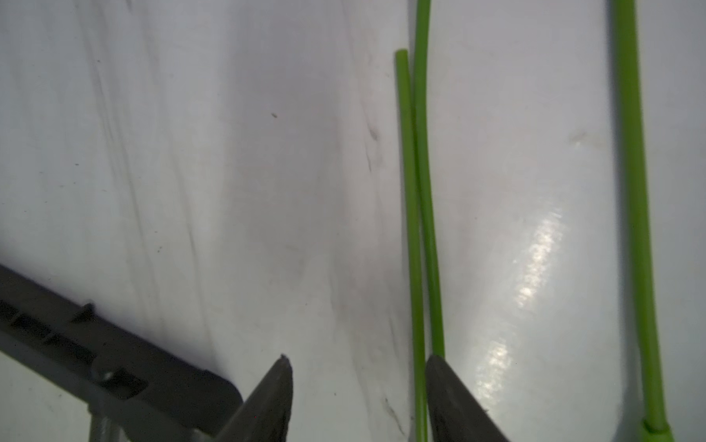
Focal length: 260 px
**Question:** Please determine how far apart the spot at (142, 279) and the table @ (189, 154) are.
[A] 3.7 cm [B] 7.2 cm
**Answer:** [B] 7.2 cm

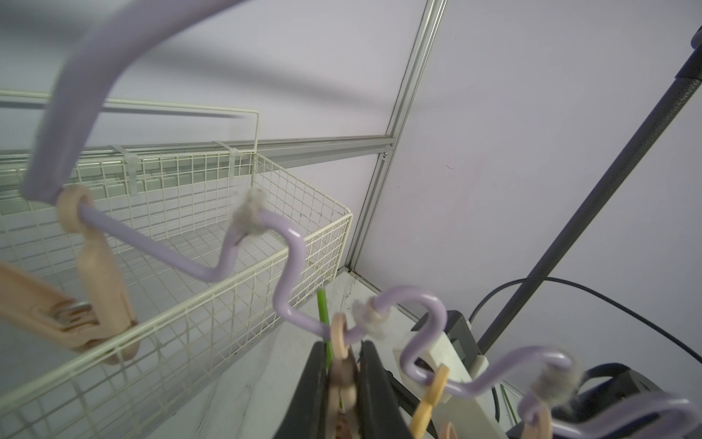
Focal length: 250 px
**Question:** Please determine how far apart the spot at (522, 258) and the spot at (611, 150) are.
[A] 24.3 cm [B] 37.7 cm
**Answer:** [A] 24.3 cm

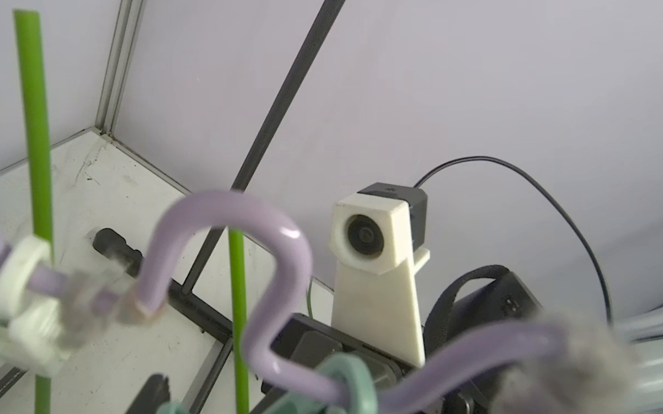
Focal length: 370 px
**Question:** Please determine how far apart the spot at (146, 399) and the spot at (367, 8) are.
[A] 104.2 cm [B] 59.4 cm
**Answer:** [B] 59.4 cm

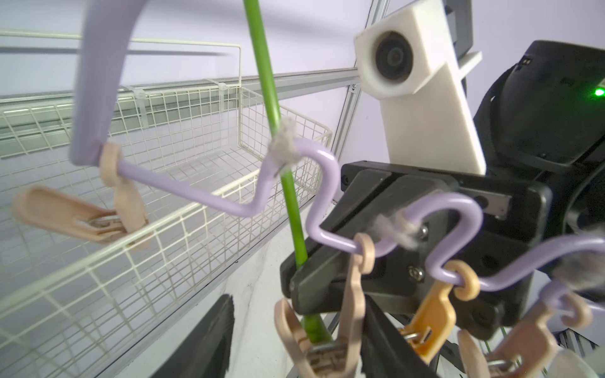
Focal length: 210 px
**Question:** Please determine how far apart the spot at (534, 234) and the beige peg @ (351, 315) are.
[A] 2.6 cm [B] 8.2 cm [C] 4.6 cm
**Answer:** [B] 8.2 cm

